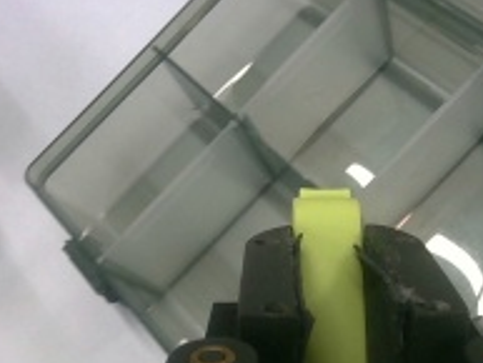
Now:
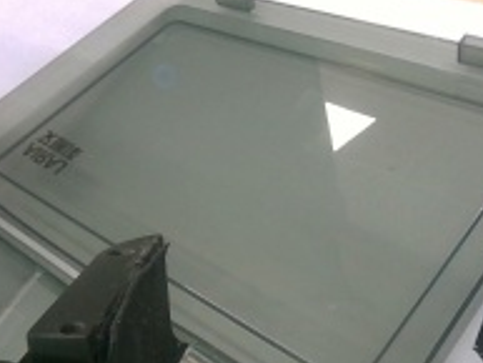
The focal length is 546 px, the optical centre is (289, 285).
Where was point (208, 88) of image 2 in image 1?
out of view
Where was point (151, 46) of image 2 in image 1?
out of view
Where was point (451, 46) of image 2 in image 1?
out of view
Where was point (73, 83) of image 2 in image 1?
out of view
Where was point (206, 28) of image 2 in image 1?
out of view
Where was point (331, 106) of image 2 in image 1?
out of view
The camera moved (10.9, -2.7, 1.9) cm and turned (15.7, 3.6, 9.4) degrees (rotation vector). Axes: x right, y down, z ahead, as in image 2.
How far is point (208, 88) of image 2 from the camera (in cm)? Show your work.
In image 1: out of view, so can't triangulate
Depth ~ 22.8 cm
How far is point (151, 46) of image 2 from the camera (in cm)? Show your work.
In image 1: out of view, so can't triangulate
Depth ~ 25.4 cm
